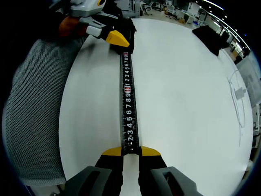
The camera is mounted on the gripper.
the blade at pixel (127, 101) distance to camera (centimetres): 12.6
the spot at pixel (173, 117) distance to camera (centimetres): 13.5
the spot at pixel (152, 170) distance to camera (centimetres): 5.3
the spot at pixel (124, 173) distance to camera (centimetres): 10.8
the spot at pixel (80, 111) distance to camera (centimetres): 14.3
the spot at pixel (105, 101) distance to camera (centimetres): 14.7
